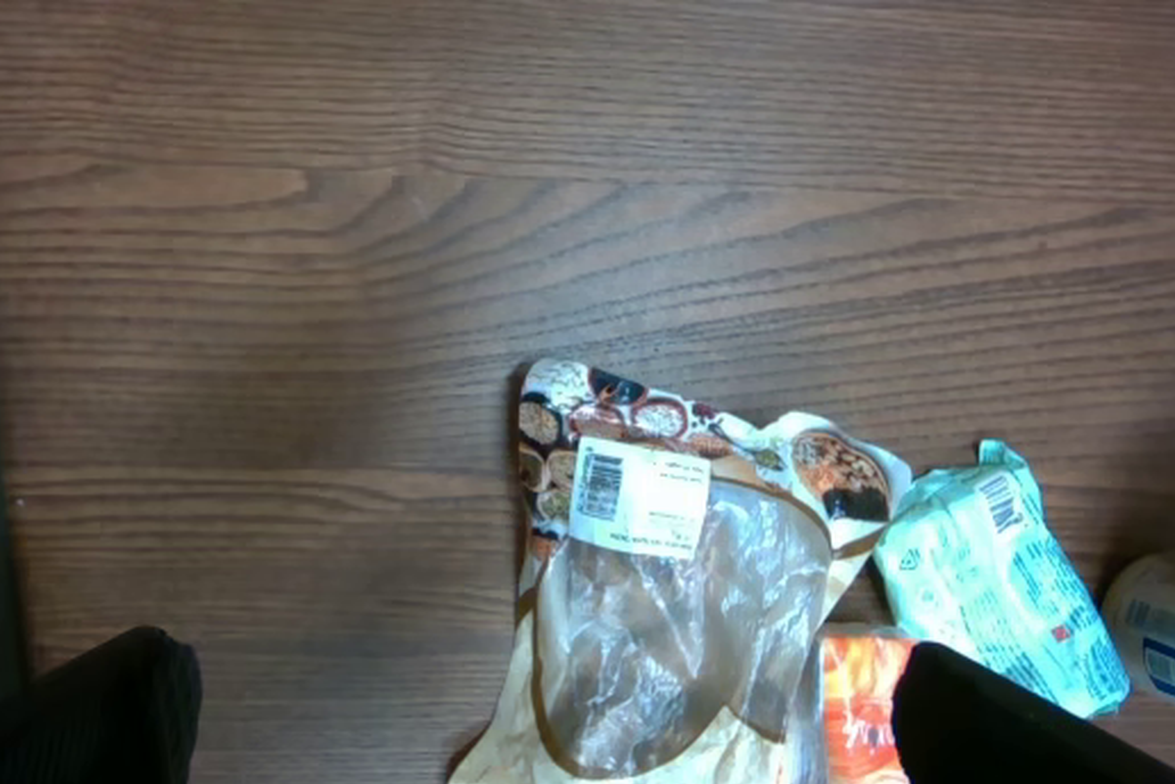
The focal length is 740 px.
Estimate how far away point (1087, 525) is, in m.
0.338
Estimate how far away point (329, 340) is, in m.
0.303
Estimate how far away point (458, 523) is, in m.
0.311
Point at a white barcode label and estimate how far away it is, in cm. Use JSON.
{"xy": [641, 488], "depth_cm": 27.0}
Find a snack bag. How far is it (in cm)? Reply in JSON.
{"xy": [702, 513], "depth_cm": 27.0}
